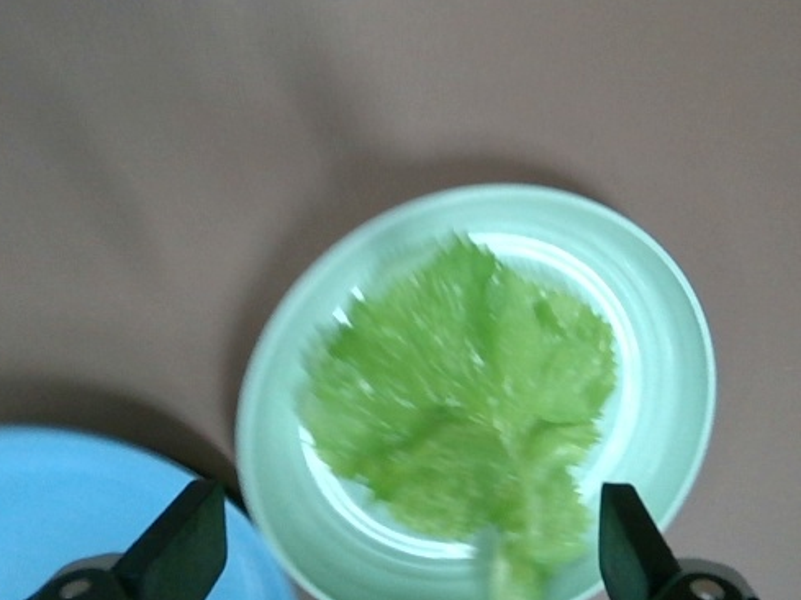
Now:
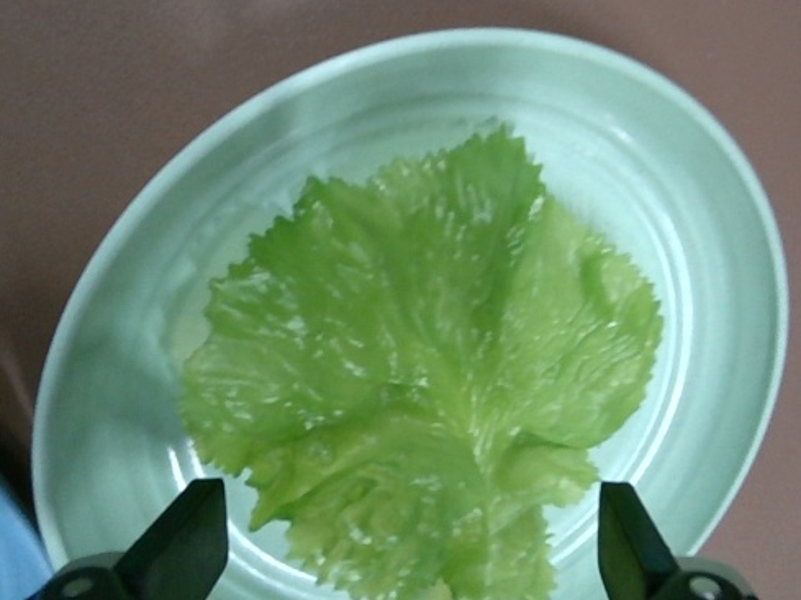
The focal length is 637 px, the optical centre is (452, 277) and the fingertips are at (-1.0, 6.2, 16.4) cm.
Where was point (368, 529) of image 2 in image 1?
[433, 497]
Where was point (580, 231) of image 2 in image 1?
[529, 286]
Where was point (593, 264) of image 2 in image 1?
[543, 305]
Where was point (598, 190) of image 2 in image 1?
[541, 256]
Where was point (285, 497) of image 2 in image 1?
[382, 486]
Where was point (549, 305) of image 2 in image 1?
[522, 336]
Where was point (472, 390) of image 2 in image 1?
[488, 401]
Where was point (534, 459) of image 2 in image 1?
[551, 436]
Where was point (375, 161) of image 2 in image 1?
[384, 282]
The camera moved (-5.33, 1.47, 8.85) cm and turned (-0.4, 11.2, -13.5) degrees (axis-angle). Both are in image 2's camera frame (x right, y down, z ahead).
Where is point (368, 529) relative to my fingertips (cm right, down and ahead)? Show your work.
Same point in image 1: (433, 497)
Lens distortion: small
Without the rotation = (433, 497) rotated by (0.4, -11.2, 13.5) degrees = (255, 474)
Shift in x = 255 - 368 = -113 px
Pixels from centre = 255 - 452 = -197 px
Depth = (focal length · move right - pixels from centre · move ahead) / shift = (637 · (-5.33) - (-197) · 8.85) / (-113) = (-3395.21 - (-1743.45)) / (-113) = -1651.76 / (-113) = 14.6 cm
Right of the camera = (x - centre x) · depth / focal length = (368 - 452) · 14.6 / 637 = -1.9 cm
Down from the camera = (y - centre y) · depth / focal length = (529 - 277) · 14.6 / 637 = 5.8 cm
From the fingertips = (right, down, depth) - fingertips = (-1.9, 5.8, 14.6) - (-1.0, 6.2, 16.4) = (-0.9, -0.4, -1.8) cm
If I closed now, would that point be between the fingertips? yes
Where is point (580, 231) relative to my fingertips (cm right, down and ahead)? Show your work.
Same point in image 1: (529, 286)
Lens distortion: small
Without the rotation = (529, 286) rotated by (0.4, -11.2, 13.5) degrees = (401, 285)
Shift in x = 401 - 580 = -179 px
Pixels from centre = 401 - 452 = -51 px
Depth = (focal length · move right - pixels from centre · move ahead) / shift = (637 · (-5.33) - (-51) · 8.85) / (-179) = (-3395.21 - (-451.35)) / (-179) = -2943.86 / (-179) = 16.4 cm
Right of the camera = (x - centre x) · depth / focal length = (580 - 452) · 16.4 / 637 = 3.3 cm
Down from the camera = (y - centre y) · depth / focal length = (231 - 277) · 16.4 / 637 = -1.2 cm
From the fingertips = (right, down, depth) - fingertips = (3.3, -1.2, 16.4) - (-1.0, 6.2, 16.4) = (4.3, -7.4, 0.0) cm
If I closed now, would that point be between the fingertips? no
